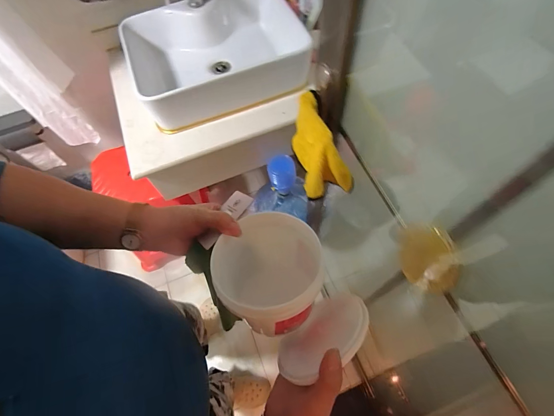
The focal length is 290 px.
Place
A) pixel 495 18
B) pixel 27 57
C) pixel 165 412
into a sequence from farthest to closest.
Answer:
pixel 495 18 > pixel 27 57 > pixel 165 412

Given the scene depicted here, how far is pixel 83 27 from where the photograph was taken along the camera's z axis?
0.844 meters

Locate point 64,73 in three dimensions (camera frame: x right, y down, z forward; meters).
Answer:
(-0.581, -0.368, 0.804)

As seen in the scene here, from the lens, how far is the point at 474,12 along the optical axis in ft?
3.420

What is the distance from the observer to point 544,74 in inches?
40.78

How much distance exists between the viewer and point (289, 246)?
15.05 inches

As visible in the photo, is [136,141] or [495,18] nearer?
[136,141]

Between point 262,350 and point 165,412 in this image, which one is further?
point 262,350

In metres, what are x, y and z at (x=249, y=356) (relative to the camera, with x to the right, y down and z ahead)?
(-0.107, 0.566, 1.126)

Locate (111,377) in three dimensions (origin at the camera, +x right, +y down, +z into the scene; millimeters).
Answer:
(-136, 139, 242)

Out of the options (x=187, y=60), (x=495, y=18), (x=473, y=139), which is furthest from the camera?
(x=473, y=139)

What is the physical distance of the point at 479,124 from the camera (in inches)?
46.28

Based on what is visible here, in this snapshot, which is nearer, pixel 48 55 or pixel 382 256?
pixel 48 55

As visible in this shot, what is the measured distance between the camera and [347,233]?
1208 mm

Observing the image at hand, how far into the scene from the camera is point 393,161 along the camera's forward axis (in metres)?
1.331

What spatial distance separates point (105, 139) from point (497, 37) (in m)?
1.536

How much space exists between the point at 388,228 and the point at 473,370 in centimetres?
56.5

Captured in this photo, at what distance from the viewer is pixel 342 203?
3.782ft

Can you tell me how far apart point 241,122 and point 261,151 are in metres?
0.121

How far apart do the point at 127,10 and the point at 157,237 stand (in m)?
0.815

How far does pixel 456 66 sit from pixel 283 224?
1183 mm

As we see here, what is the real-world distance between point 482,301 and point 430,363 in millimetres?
358

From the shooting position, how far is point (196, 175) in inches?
35.85
